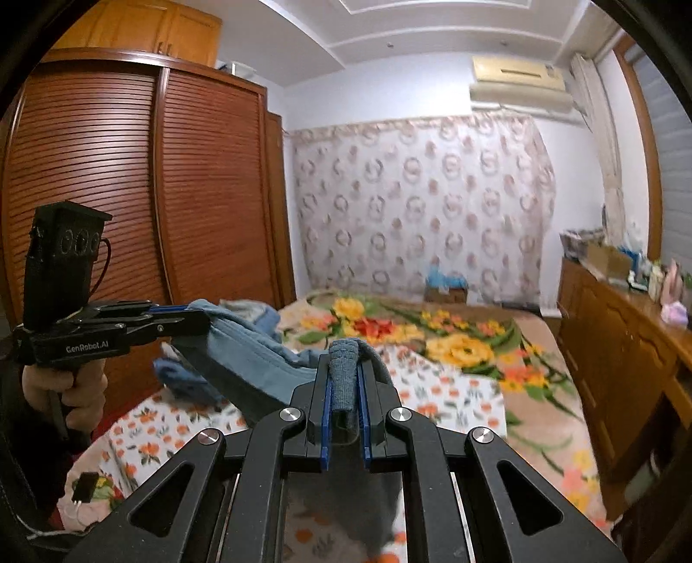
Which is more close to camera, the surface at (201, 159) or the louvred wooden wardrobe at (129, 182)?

Pretty sure it's the louvred wooden wardrobe at (129, 182).

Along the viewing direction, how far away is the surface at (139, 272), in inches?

I'd estimate 32.4 in.

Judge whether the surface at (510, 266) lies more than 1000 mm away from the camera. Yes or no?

yes

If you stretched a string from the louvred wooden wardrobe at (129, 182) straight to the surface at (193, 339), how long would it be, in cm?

Close to 100.1 cm.

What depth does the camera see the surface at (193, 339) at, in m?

Around 0.173 m.

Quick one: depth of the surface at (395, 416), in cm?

7.6 cm, roughly.

